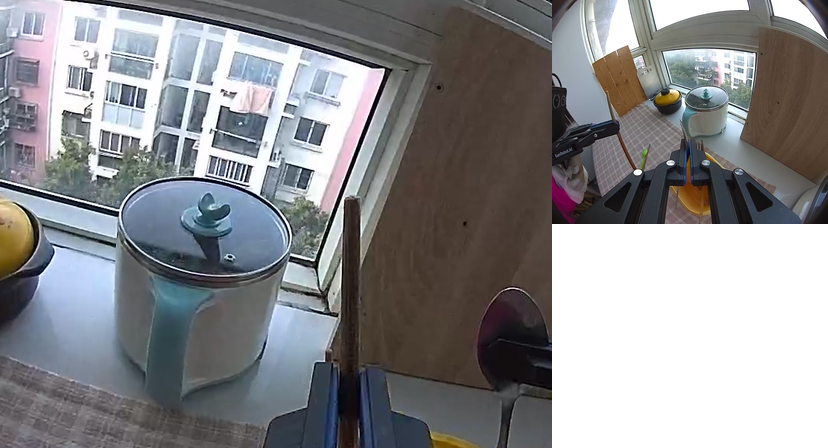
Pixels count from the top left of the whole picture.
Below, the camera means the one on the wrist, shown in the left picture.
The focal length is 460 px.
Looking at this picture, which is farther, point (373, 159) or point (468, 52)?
point (373, 159)

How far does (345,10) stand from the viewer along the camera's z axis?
40.6 cm

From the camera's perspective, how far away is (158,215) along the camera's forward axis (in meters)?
0.423

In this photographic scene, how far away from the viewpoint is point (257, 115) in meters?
0.546

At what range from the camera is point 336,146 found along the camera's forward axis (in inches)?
21.90

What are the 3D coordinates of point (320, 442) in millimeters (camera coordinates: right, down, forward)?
(8, 43, 82)

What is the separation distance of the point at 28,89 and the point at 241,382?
472mm

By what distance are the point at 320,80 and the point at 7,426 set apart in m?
0.491

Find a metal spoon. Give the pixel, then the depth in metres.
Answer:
(512, 332), 0.180 metres

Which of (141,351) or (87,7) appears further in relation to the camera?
(87,7)

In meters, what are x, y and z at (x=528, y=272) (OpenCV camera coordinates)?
(0.286, 0.052, 0.464)

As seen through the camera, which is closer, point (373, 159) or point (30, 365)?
point (30, 365)

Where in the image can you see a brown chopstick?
(349, 306)

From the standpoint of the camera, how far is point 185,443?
385 mm

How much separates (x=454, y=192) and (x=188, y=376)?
318 millimetres

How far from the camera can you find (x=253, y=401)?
0.449 m

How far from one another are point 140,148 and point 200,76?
0.127 m

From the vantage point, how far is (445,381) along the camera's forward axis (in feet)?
1.738

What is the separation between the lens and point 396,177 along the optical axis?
44.1 centimetres
